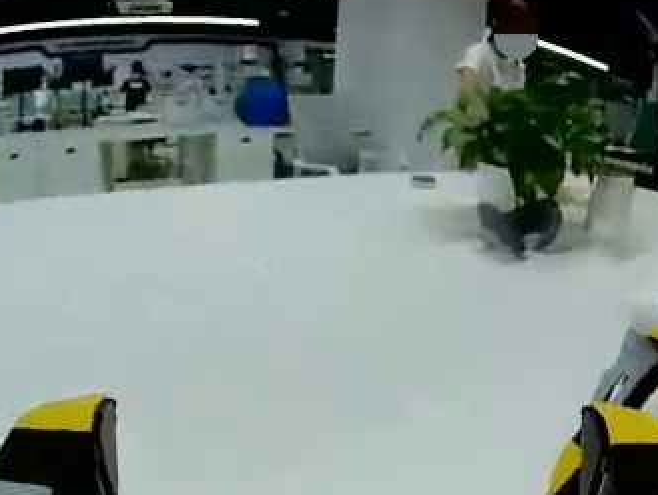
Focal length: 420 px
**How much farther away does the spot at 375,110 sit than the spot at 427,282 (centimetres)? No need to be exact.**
Approx. 212 cm.

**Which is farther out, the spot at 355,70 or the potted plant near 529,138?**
The spot at 355,70.

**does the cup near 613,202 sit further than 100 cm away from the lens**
Nope.

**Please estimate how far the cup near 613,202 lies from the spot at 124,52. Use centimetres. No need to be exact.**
Approx. 473 cm.

